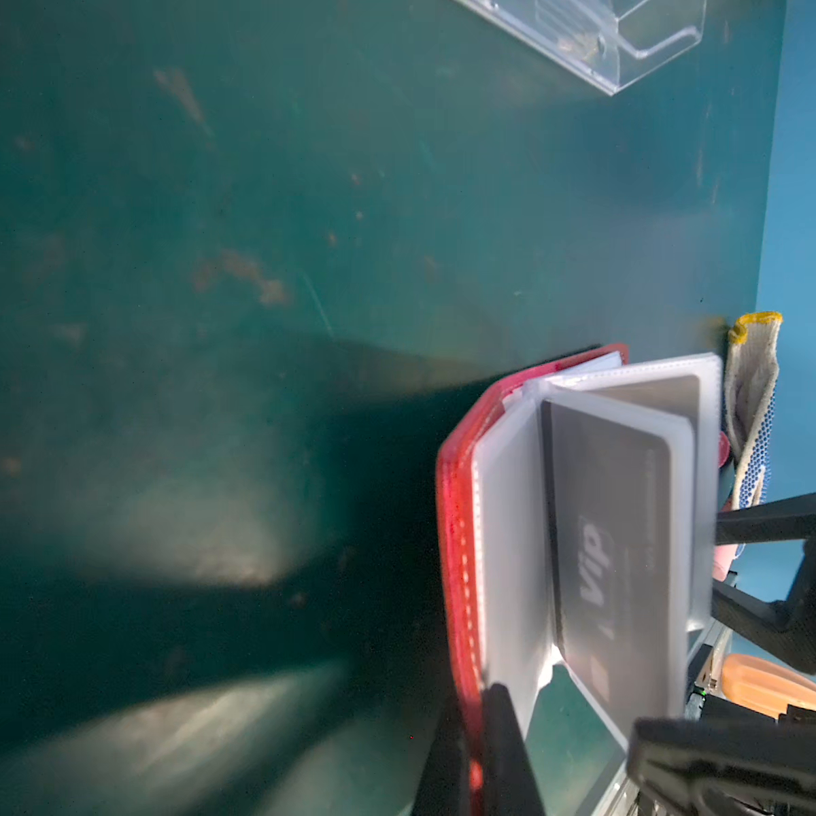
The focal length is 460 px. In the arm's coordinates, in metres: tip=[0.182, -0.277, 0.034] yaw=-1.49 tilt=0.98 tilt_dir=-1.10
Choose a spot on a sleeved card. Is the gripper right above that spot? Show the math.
Sleeved card: at (610, 558)
Where the gripper would land: (397, 651)
Error right in the picture ~ 0.035 m
Error up in the picture ~ 0.018 m
Picture right, in the arm's axes = (cos(yaw), sin(yaw)) = (cos(-1.49), sin(-1.49)) = (0.081, -0.997)
Picture up, in the arm's axes = (-sin(yaw), cos(yaw)) = (0.997, 0.081)
Move = error right * picture right + error up * picture up = 0.035 * (0.081, -0.997) + 0.018 * (0.997, 0.081) = (0.021, -0.033) m
Goal = tip + move = (0.182, -0.277) + (0.021, -0.033) = (0.203, -0.310) m
Length of the move = sqrt(0.021**2 + (-0.033)**2) = 0.039 m
Lined up (within 0.02 m)? 0.039 >= 0.02, so no
